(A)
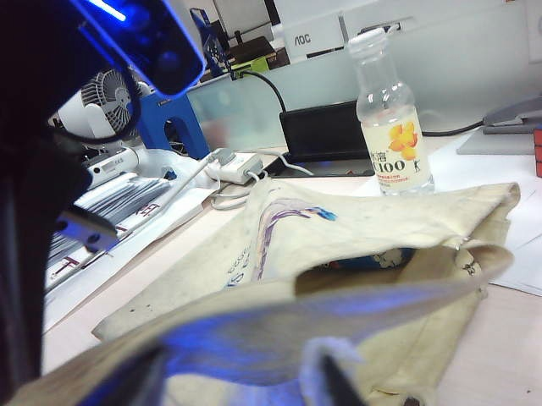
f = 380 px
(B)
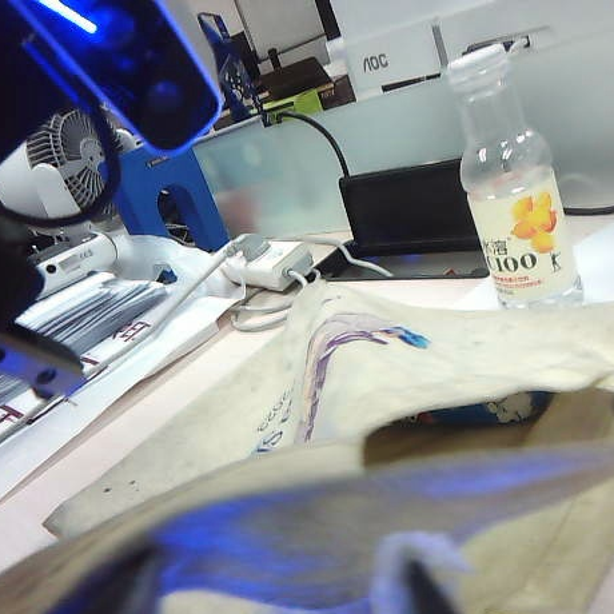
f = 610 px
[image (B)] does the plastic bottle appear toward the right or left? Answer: Right.
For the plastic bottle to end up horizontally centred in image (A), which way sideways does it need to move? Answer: Left.
